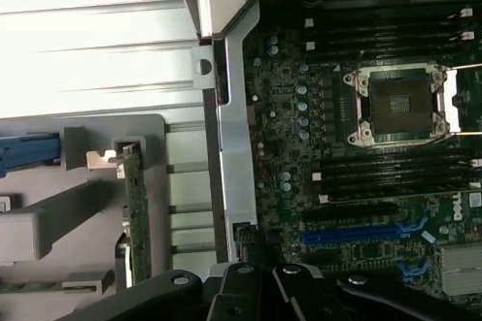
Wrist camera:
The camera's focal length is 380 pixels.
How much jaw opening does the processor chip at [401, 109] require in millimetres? 58
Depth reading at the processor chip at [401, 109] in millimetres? 352
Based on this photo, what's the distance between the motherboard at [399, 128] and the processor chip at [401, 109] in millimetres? 18
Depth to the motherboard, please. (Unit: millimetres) 352
